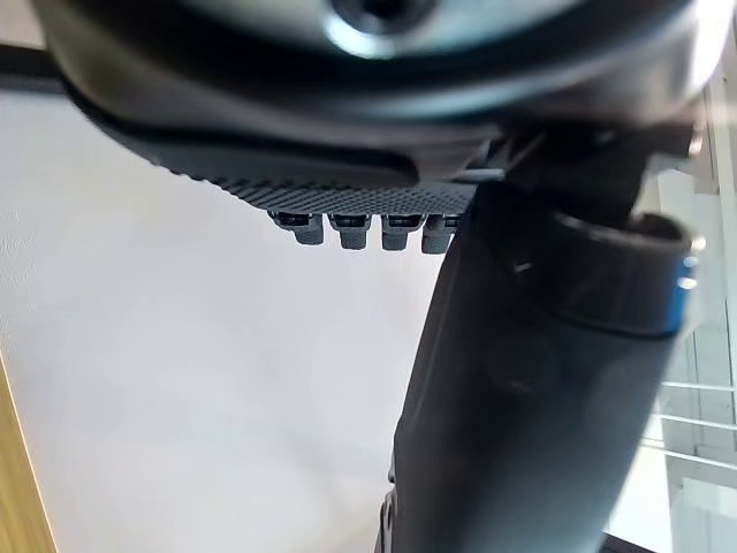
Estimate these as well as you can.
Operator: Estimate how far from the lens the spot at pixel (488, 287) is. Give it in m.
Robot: about 0.052 m
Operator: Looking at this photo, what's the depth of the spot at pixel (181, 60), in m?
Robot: about 0.035 m
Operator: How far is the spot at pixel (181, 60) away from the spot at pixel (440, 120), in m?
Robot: about 0.028 m
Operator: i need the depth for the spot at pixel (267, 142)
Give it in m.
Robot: about 0.045 m
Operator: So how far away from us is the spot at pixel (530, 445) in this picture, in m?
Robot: about 0.049 m
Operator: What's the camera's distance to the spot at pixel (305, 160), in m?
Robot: about 0.048 m
